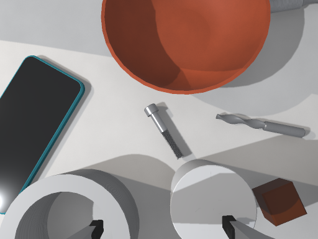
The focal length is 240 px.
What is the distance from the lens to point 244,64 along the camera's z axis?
191 millimetres

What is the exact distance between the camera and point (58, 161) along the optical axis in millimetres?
235

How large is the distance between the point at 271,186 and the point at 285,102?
0.081m

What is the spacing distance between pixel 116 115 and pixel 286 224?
187 mm

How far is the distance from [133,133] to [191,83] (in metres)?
0.074

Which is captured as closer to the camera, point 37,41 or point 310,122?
point 310,122

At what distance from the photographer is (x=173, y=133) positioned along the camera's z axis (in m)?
0.231

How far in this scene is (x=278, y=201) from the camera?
0.193 m

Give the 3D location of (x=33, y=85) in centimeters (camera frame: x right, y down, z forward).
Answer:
(-12.5, -3.4, 23.7)

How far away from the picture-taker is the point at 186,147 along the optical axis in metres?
0.229

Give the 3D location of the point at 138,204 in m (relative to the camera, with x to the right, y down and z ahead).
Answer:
(-0.020, 0.080, 0.226)

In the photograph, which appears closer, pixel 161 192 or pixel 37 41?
pixel 161 192

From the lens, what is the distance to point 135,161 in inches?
9.07

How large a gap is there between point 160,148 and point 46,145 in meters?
0.110

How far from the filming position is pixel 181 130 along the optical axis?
231 mm

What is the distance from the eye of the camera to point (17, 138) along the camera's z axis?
23.1 cm

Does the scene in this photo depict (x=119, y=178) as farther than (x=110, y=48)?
Yes
